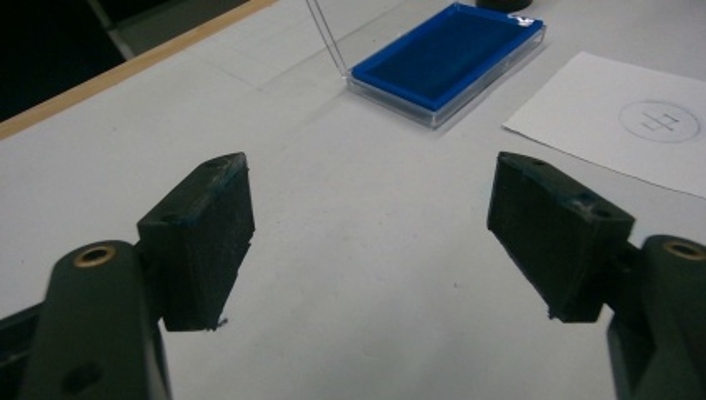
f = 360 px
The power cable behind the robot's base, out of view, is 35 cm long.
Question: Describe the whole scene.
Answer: A robot gripper with two dark jaws is held over a white tabletop with a wooden edge. Farther back is a flat blue pad in a clear plastic case, and to its right lies a white sheet of paper with a circle drawn on it.

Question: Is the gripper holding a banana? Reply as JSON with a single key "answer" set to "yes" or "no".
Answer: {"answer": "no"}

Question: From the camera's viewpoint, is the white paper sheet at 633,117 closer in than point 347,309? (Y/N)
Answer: N

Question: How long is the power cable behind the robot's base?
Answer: 35 cm

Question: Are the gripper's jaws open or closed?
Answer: The gripper's jaws are open, with a clear gap between them.

